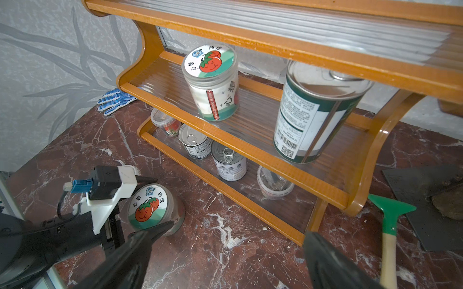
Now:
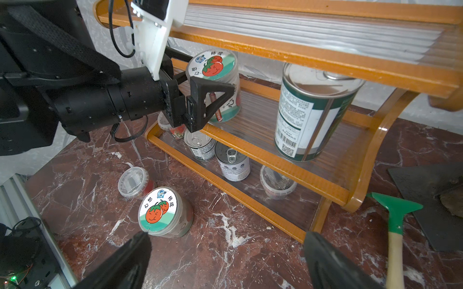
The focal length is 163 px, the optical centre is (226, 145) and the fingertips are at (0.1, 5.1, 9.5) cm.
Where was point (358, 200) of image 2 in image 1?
[359, 205]
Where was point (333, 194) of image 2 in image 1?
[333, 198]
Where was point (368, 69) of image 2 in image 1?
[380, 71]
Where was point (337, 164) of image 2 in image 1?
[333, 165]
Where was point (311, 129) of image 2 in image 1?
[315, 131]
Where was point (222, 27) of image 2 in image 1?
[220, 19]
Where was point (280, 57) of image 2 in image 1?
[285, 55]
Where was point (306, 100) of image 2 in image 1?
[312, 101]
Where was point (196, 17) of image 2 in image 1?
[192, 8]
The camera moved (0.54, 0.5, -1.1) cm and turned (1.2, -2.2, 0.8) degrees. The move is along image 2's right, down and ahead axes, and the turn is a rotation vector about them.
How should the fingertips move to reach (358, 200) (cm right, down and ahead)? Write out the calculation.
Match in image 1: (359, 205)
Lens distortion: small
Without the rotation = (359, 205) rotated by (-1.2, 2.2, -0.8) degrees = (372, 209)
Shift in x = 372 - 358 = 14 px
Pixels from centre = 372 - 226 = 146 px
Depth = (focal length * move right - pixels from centre * move ahead) / shift = (163 * 0.54 - 146 * (-1.1)) / 14 = (88.02 - (-160.6)) / 14 = 248.62 / 14 = 17.8 cm
Right of the camera: about 14.6 cm
Down from the camera: about 5.7 cm
Offset = (right, down, depth) - fingertips = (14.6, 5.7, 17.8) - (0.1, 5.1, 9.5) = (14.5, 0.6, 8.3) cm
If I closed now, would that point be between the fingertips? no
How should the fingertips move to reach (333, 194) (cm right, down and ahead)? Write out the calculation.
Match in image 1: (333, 198)
Lens distortion: small
Without the rotation = (333, 198) rotated by (-1.2, 2.2, -0.8) degrees = (344, 202)
Shift in x = 344 - 333 = 11 px
Pixels from centre = 344 - 226 = 118 px
Depth = (focal length * move right - pixels from centre * move ahead) / shift = (163 * 0.54 - 118 * (-1.1)) / 11 = (88.02 - (-129.8)) / 11 = 217.82 / 11 = 19.8 cm
Right of the camera: about 13.1 cm
Down from the camera: about 5.6 cm
Offset = (right, down, depth) - fingertips = (13.1, 5.6, 19.8) - (0.1, 5.1, 9.5) = (13.0, 0.5, 10.3) cm
If I closed now, would that point be between the fingertips? no
